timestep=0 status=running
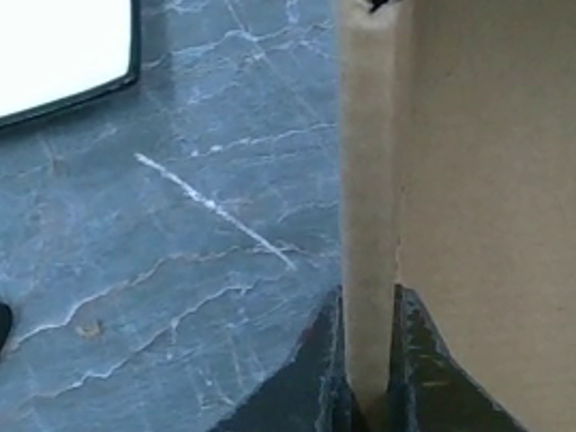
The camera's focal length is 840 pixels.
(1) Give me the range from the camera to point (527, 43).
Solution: About 5.7 inches.
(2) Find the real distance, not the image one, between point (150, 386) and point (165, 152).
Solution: About 3.0 inches.
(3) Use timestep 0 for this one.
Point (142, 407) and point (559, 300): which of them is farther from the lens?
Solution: Point (142, 407).
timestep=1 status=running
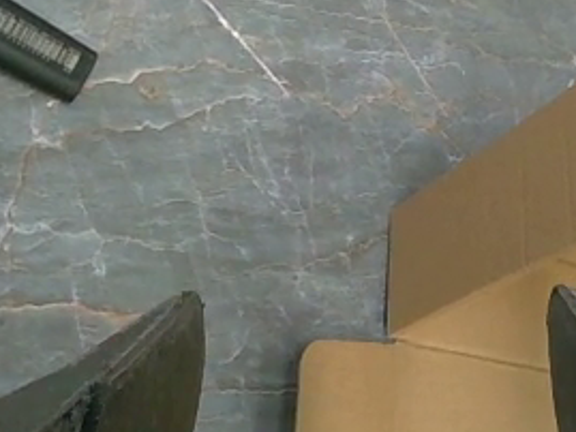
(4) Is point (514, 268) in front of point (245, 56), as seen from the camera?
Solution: Yes.
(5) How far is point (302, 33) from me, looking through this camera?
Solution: About 15.3 inches.
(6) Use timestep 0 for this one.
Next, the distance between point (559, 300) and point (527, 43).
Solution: About 2.0 inches.
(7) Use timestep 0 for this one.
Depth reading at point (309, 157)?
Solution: About 10.8 inches.
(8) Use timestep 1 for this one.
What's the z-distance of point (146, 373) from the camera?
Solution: About 4.6 inches.
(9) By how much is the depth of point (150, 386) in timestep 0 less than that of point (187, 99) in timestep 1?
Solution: 4.0 inches.
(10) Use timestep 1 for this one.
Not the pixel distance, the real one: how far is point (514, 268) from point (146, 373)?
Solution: About 7.8 inches.
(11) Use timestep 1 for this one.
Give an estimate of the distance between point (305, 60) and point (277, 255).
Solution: About 3.7 inches.
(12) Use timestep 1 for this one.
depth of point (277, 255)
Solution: About 13.7 inches.
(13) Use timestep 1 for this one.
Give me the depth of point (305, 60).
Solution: About 15.2 inches.
